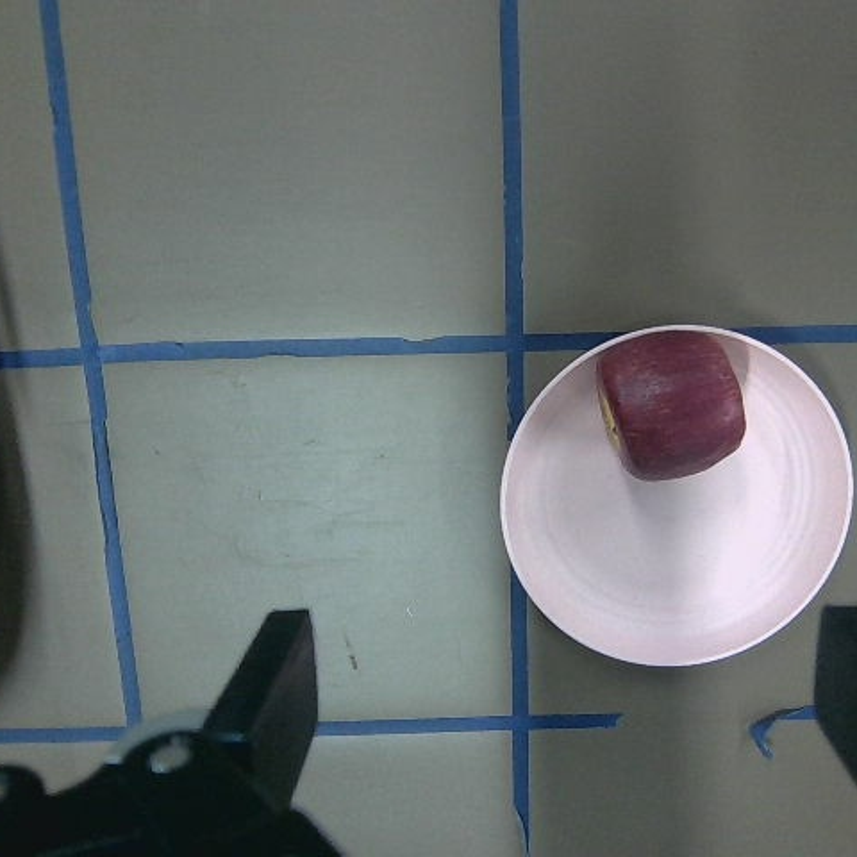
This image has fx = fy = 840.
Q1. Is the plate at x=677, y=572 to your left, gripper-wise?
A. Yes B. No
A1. B. No

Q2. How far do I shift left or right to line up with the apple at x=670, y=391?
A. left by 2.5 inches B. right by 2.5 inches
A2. B. right by 2.5 inches

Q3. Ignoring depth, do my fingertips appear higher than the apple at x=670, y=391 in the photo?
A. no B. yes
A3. A. no

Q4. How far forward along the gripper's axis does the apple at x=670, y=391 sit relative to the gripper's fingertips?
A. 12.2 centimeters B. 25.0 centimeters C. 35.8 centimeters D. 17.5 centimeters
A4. B. 25.0 centimeters

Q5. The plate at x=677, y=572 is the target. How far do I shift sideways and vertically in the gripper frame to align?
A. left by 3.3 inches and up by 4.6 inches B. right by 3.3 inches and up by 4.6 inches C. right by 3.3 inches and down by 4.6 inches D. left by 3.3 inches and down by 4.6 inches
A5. C. right by 3.3 inches and down by 4.6 inches

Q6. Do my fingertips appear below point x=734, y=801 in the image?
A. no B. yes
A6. A. no

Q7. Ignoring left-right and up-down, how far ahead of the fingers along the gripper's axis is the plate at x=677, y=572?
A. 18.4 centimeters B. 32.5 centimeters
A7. B. 32.5 centimeters

